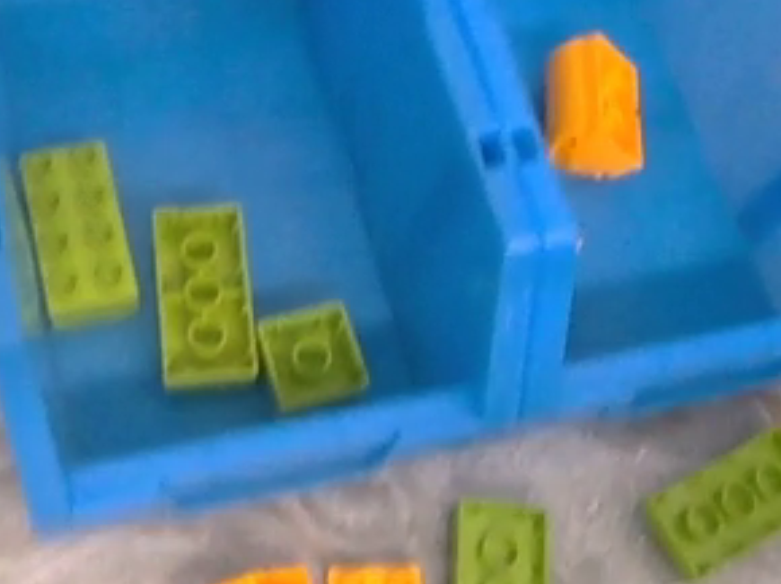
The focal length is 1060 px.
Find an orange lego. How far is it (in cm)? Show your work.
Position in the image: (591, 76)
Edges: (588, 36), (598, 176)
Size in pixels = sqrt((598 - 588)^2 + (176 - 36)^2) = 140 px
True size: about 5.5 cm
Distance from the camera = focal length * true size / size in pixels = 1060 * 5.5 / 140 = 41.6 cm
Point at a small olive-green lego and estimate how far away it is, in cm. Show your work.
Position in the image: (82, 251)
Edges: (63, 147), (96, 322)
Size in pixels = sqrt((96 - 63)^2 + (322 - 147)^2) = 178 px
True size: about 6.7 cm
Distance from the camera = focal length * true size / size in pixels = 1060 * 6.7 / 178 = 39.9 cm
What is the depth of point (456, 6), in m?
0.322
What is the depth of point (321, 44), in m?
0.425
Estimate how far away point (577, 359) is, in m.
0.400
